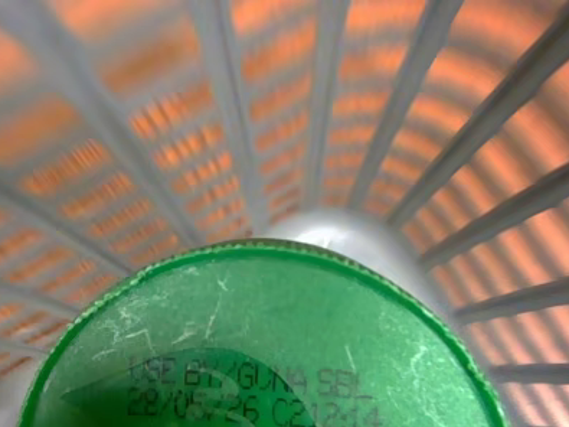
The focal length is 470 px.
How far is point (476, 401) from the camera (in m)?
0.065
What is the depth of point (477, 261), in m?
0.222
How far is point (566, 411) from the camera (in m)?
0.210
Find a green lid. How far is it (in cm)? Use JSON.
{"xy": [258, 390], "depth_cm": 6.7}
